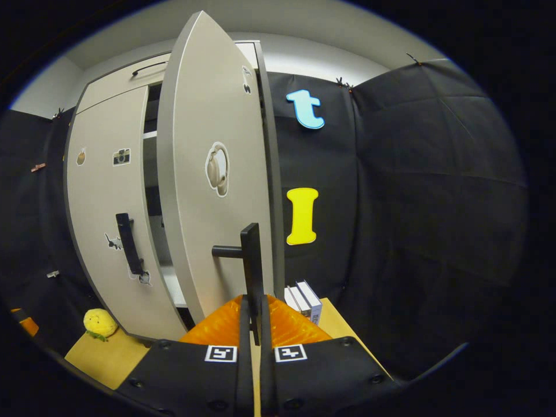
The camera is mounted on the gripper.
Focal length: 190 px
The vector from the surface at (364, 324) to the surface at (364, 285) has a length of 28 cm.
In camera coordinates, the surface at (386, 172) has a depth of 78 cm.
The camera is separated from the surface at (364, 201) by 90 cm.
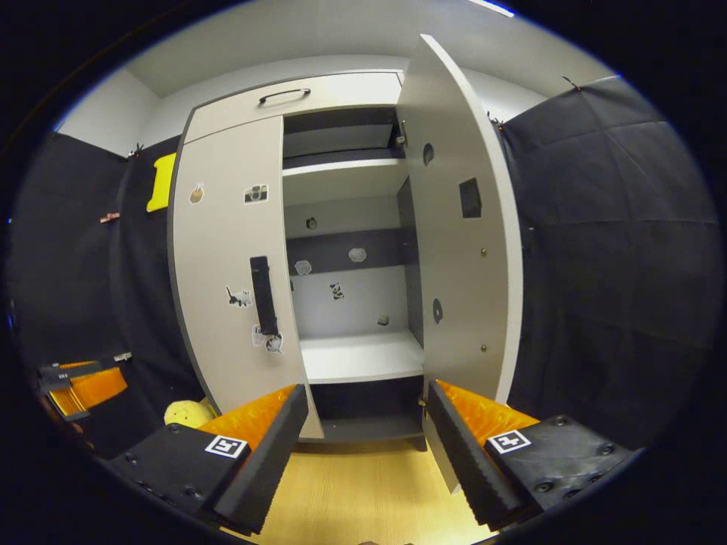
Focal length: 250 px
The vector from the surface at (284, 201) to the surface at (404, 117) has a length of 42 cm.
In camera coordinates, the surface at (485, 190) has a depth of 17 cm.
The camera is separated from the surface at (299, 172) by 44 cm.
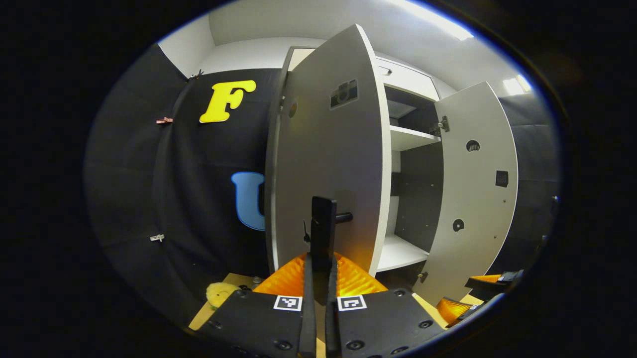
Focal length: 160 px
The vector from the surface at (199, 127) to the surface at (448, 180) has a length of 91 cm.
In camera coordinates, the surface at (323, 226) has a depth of 12 cm.
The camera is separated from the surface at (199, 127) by 52 cm.
